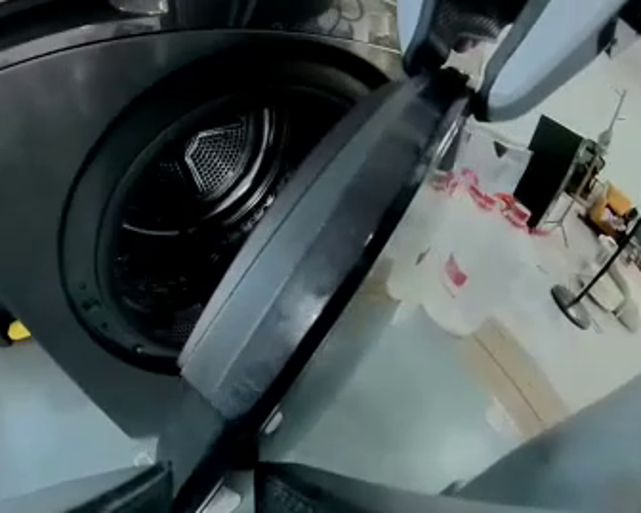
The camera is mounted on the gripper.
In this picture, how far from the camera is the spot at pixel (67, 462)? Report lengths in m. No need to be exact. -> about 0.38 m
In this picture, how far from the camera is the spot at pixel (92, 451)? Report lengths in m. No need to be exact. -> about 0.42 m
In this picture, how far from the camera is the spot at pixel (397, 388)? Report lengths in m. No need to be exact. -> about 0.86 m
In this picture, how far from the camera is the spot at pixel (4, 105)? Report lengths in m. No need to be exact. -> about 0.11 m
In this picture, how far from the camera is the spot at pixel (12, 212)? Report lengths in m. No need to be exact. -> about 0.15 m
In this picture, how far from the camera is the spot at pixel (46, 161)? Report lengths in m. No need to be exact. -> about 0.15 m
